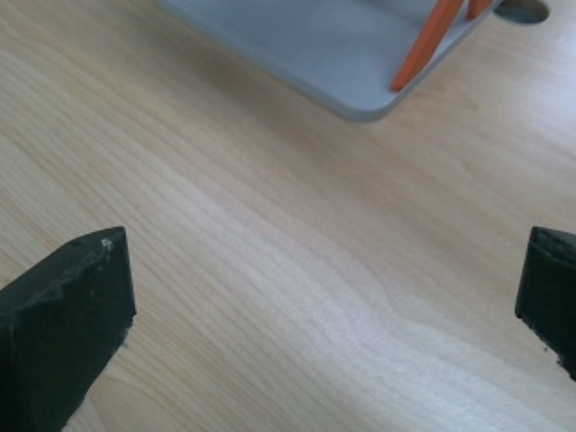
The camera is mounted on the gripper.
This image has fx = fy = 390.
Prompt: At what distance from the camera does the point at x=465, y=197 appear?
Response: About 24.1 cm.

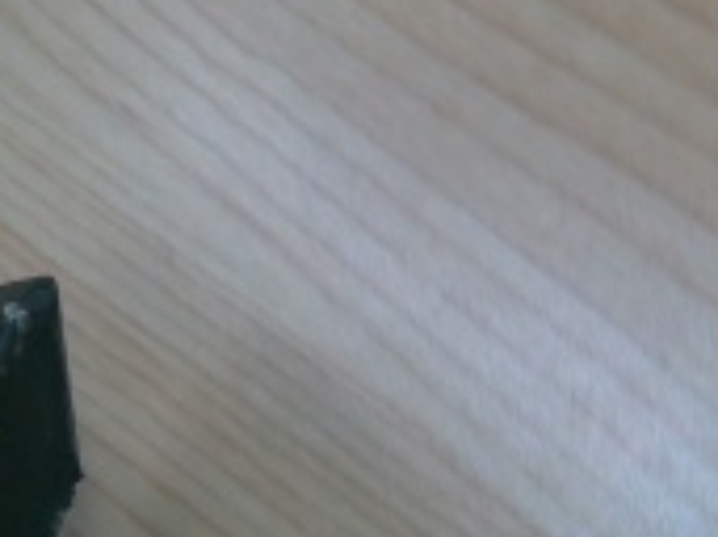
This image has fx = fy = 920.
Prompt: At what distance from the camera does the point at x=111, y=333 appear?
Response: About 12.1 cm.

